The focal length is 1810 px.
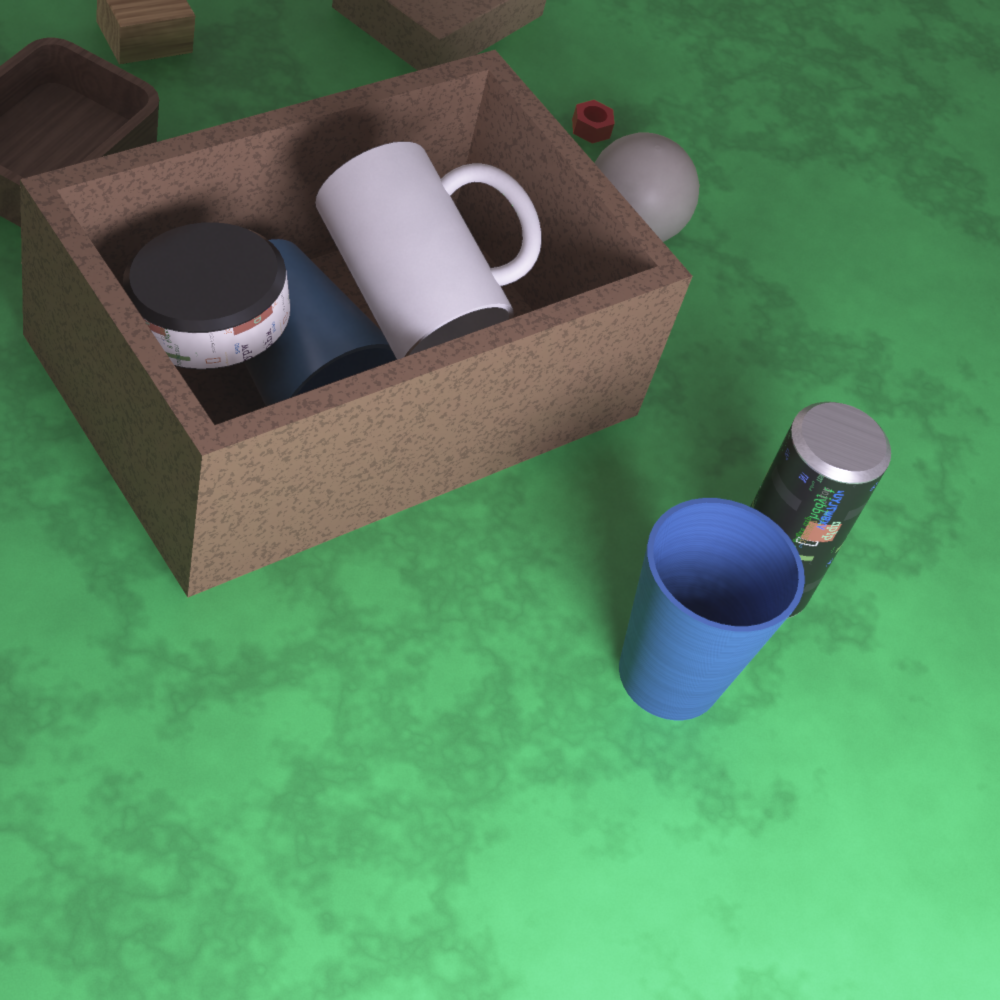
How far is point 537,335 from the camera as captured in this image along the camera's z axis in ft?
3.090

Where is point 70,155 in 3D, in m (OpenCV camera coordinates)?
(-0.266, -0.213, 1.117)

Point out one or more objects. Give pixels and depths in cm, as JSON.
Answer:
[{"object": "ball", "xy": [653, 180], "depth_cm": 111.6}, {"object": "can", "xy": [823, 483], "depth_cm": 90.9}]

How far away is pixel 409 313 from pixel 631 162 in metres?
0.250

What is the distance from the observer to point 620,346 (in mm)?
1003

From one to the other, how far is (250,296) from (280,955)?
331mm

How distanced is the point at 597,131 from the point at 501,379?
0.325 metres

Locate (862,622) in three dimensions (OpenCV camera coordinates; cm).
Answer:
(20.5, 6.9, 102.0)

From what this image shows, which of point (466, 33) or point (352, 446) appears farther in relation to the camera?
point (466, 33)

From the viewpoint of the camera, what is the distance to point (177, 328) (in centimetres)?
91.9

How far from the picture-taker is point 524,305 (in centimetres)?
111.5

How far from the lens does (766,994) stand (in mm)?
871

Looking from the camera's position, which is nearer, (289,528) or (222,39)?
(289,528)

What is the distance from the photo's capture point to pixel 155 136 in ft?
3.714

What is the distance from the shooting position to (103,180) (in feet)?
3.114

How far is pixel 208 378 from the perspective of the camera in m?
1.031

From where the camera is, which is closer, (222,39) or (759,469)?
(759,469)

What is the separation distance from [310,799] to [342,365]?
26.7 centimetres
